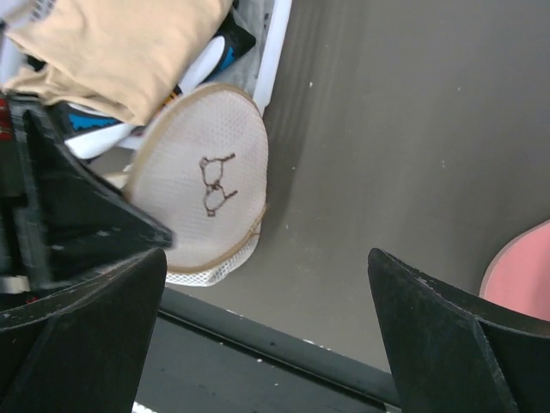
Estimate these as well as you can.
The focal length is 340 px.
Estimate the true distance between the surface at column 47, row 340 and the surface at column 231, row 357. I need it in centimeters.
approx. 38 centimeters

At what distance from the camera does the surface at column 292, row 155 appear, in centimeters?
approx. 42 centimeters

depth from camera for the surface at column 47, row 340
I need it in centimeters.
approx. 7 centimeters

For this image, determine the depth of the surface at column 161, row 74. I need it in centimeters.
approx. 34 centimeters

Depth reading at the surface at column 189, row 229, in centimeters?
approx. 28 centimeters

